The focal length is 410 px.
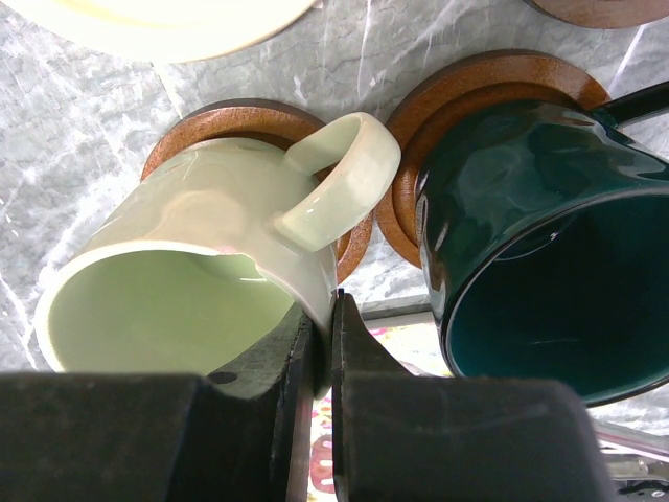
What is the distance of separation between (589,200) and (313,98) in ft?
0.38

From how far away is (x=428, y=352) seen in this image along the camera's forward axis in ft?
0.86

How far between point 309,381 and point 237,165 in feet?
0.26

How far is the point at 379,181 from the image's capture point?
0.369 feet

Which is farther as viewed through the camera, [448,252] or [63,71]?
[63,71]

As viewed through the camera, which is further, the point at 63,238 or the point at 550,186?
the point at 63,238

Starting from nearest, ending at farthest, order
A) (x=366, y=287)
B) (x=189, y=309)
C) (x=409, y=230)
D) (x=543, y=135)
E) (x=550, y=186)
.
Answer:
1. (x=550, y=186)
2. (x=543, y=135)
3. (x=189, y=309)
4. (x=409, y=230)
5. (x=366, y=287)

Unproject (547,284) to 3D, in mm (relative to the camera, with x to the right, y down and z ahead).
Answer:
(90, 16, 181)

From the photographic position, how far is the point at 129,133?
18.1 centimetres

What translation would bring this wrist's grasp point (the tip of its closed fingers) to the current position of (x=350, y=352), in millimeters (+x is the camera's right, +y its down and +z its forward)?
(7, 4, -59)

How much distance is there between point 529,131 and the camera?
0.13 meters

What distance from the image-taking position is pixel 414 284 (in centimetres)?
23.5

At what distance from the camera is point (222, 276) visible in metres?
0.19

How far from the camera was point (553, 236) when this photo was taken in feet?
0.63

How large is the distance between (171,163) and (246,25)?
0.06 metres

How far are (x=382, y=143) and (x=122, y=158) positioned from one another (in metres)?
0.14

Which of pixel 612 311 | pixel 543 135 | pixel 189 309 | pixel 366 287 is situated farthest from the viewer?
pixel 366 287

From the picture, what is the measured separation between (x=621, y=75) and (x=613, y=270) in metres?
0.08

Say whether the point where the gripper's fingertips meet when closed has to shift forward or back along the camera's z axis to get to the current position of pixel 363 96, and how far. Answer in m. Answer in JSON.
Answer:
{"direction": "forward", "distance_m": 0.023}

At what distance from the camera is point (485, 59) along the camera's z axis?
15.6 centimetres

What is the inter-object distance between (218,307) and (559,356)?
140 mm

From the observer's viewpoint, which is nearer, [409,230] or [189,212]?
[189,212]

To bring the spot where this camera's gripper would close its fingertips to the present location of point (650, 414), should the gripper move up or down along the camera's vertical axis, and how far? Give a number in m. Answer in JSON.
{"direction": "down", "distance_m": 0.110}

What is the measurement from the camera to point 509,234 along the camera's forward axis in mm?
101

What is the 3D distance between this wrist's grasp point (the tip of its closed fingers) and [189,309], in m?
0.07

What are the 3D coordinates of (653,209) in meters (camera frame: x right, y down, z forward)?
(0.103, -0.013, 0.135)

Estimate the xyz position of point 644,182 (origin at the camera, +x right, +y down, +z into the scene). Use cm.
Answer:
(7.0, -1.5, 9.5)
